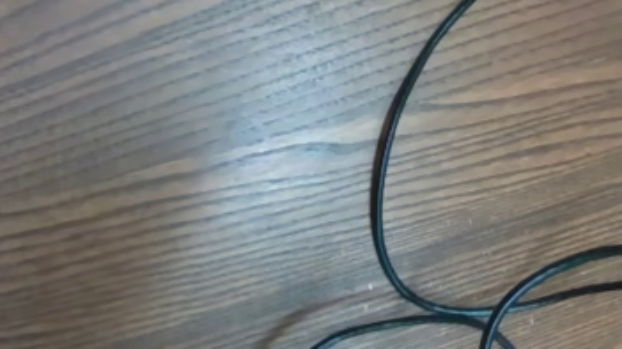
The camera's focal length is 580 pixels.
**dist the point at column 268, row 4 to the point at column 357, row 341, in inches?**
6.9 inches

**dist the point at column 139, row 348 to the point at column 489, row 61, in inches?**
9.1 inches

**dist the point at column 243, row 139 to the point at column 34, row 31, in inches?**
4.0 inches

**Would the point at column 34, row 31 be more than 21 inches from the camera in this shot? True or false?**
False

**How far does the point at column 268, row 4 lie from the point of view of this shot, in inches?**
11.4 inches

